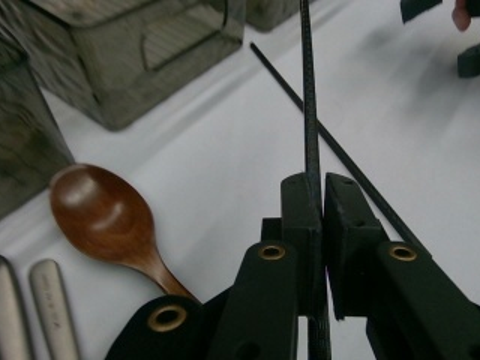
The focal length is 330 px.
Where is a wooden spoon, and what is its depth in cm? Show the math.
Location: (101, 212)
Edges: (113, 262), (144, 199)
Apparent span = √((144 - 113)² + (262 - 199)²) = 70 px
Physical span ≈ 3.7 cm
Depth = focal length × physical span / apparent span = 330 × 3.7 / 70 = 17.4 cm
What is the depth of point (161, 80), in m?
0.23
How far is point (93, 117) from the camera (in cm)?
22.0
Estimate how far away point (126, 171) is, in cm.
20.9
